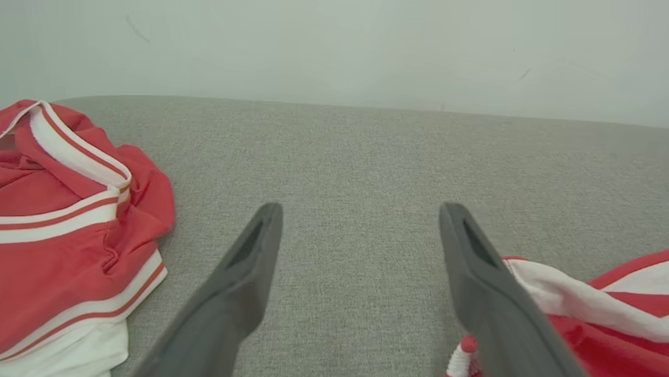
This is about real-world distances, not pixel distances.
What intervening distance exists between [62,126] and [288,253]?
0.185 metres

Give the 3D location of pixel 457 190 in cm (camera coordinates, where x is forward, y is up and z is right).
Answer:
(31.8, -0.2, 9.9)

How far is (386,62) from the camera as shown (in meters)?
0.567

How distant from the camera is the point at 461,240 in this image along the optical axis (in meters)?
0.089

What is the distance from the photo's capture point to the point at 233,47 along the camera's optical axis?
1.790 feet

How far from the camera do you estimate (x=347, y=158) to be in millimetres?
345

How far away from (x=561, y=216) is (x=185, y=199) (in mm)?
286

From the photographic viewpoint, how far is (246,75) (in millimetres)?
571

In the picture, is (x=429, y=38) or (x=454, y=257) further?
(x=429, y=38)

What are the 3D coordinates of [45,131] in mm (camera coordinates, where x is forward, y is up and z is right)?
(283, 40, -203)

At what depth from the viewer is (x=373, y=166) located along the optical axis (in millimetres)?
338

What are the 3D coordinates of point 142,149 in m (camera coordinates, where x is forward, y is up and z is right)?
(0.343, 0.033, -0.162)

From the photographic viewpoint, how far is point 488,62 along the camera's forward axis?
571 millimetres

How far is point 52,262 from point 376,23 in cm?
46.1

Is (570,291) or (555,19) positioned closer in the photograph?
(570,291)

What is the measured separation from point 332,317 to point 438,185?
0.147 m

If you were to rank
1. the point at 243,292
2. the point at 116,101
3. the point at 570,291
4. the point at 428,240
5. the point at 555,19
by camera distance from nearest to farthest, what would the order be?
the point at 243,292 < the point at 570,291 < the point at 428,240 < the point at 116,101 < the point at 555,19

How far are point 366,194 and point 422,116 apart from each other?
17.2cm

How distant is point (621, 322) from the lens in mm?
195

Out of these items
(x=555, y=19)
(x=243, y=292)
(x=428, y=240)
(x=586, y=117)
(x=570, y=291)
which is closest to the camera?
(x=243, y=292)

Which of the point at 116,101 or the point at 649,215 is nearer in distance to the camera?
the point at 649,215

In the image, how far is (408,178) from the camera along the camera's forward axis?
326mm

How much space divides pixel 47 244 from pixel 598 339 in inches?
11.31
